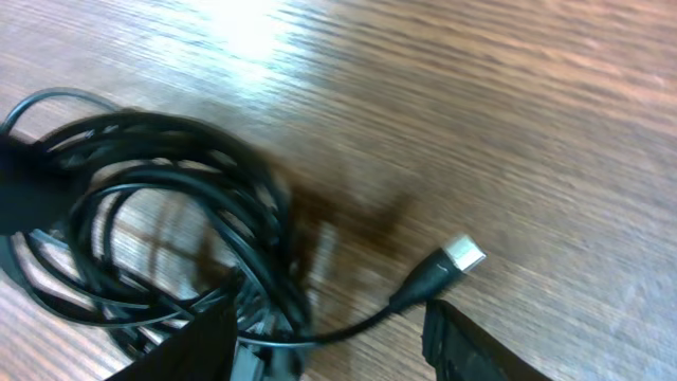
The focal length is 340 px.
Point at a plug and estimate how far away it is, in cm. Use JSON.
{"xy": [457, 257], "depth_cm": 10.7}
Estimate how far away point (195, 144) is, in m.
0.126
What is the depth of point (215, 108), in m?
0.138
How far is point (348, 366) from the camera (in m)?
0.126
